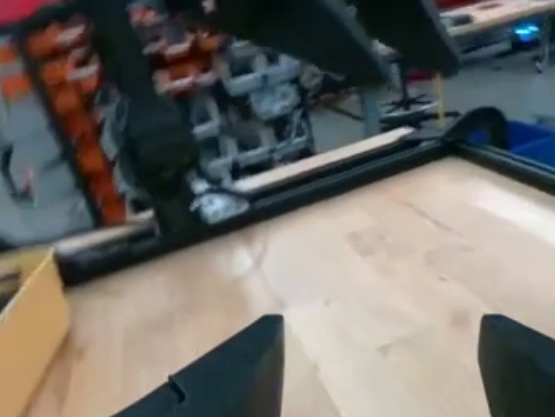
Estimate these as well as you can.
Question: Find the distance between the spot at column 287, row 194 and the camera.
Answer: 67.6 cm

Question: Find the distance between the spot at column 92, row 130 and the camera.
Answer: 242.2 cm

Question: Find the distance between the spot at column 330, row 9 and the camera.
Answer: 22.3 cm

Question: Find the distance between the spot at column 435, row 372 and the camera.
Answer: 34.2 cm

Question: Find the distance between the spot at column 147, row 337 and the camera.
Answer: 48.4 cm

